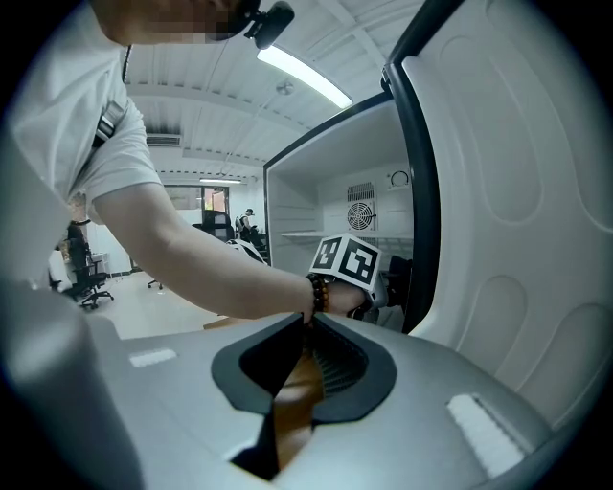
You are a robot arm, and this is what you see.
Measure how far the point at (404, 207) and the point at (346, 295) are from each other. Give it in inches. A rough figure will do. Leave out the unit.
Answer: 11
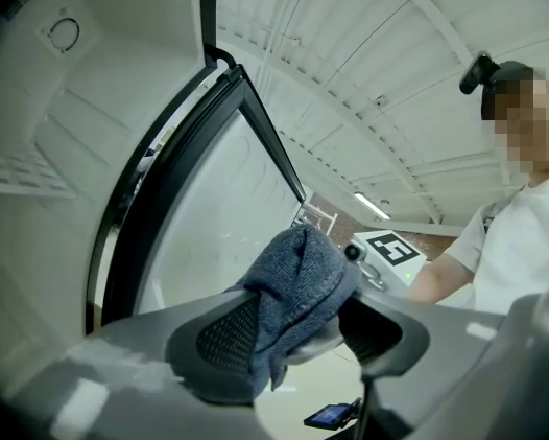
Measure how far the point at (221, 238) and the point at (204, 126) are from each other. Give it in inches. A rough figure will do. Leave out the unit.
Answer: 7
